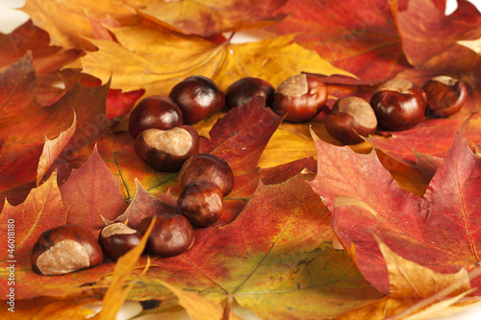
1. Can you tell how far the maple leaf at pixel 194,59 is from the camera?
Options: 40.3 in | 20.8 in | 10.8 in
20.8 in
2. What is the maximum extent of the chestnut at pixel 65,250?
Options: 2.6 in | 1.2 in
1.2 in
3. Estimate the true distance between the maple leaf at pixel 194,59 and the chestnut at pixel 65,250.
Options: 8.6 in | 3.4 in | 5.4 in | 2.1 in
8.6 in
